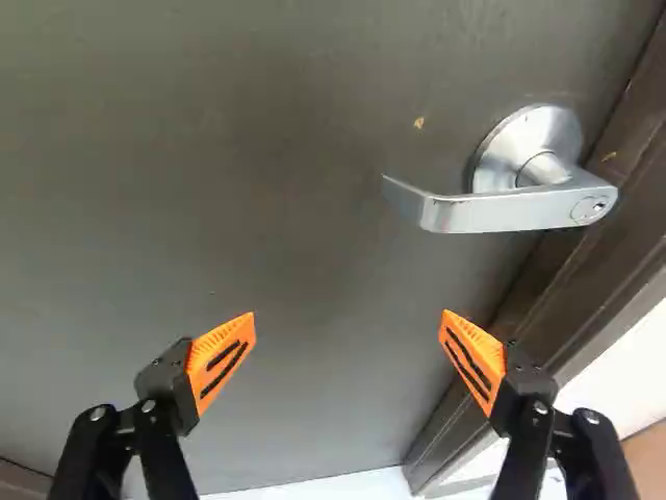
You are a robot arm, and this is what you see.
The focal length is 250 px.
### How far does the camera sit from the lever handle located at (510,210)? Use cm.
14.4 centimetres

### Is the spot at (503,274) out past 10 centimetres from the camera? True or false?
true

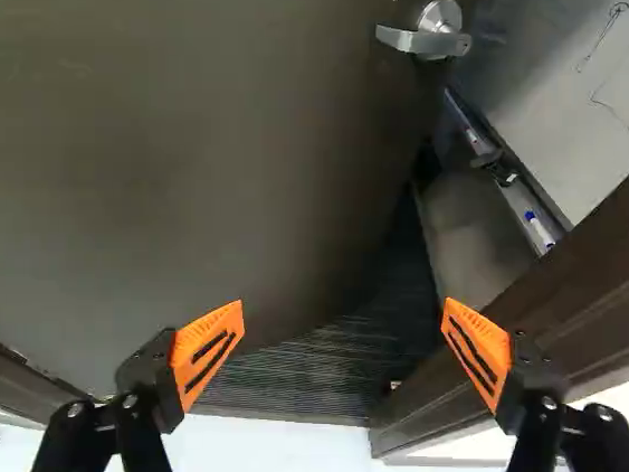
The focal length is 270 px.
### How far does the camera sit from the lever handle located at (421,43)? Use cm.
37.2 centimetres

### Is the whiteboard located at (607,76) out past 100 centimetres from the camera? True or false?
false

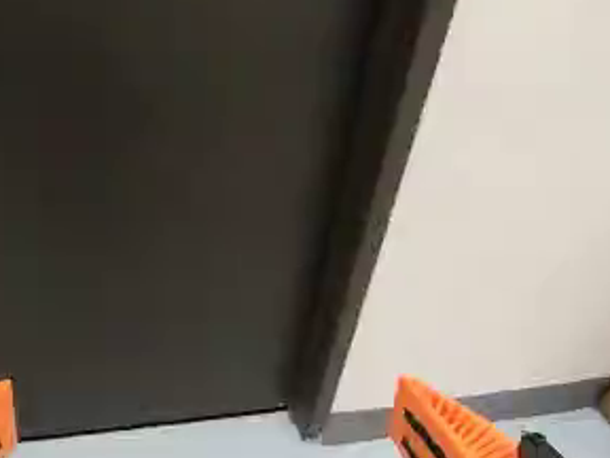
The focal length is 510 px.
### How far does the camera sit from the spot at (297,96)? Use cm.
71.5 centimetres

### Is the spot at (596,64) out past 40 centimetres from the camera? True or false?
true

